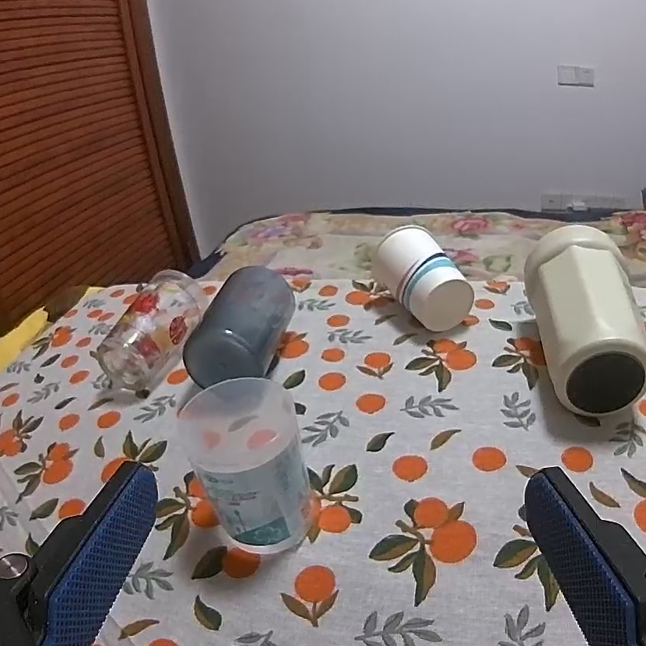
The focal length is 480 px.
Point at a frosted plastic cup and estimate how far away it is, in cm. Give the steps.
Pixel: (239, 427)
Opposite edges: (196, 476), (301, 457)
Size in the image = √((301 − 196)² + (476 − 457)²) = 107 px
Real size ≈ 5.0 cm
Distance = focal length × real size / size in the image = 480 × 5.0 / 107 = 22.4 cm
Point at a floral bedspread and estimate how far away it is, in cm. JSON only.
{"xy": [317, 244], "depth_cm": 130.8}
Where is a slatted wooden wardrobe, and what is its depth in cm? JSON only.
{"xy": [10, 47], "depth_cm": 70.2}
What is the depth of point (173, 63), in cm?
203.8
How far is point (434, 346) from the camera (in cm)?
38.7
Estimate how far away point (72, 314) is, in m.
0.525
